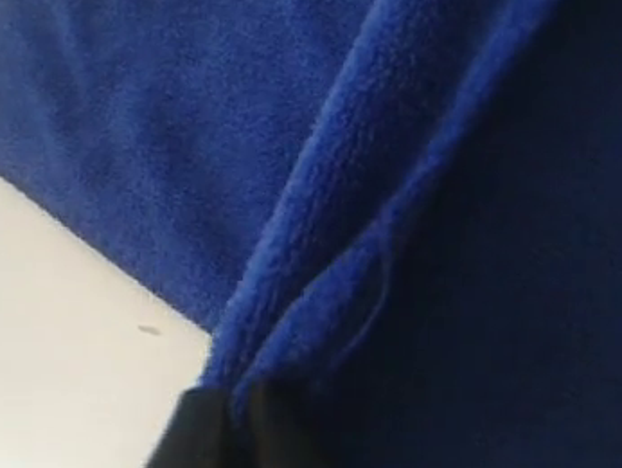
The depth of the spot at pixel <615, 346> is 146 millimetres.
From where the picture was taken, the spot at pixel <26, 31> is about 238 millimetres away.
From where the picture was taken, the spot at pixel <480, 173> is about 146 millimetres away.
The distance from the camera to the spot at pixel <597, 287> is 146 millimetres.
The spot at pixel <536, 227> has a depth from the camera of 147 millimetres.
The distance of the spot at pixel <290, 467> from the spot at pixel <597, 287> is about 73 millimetres.
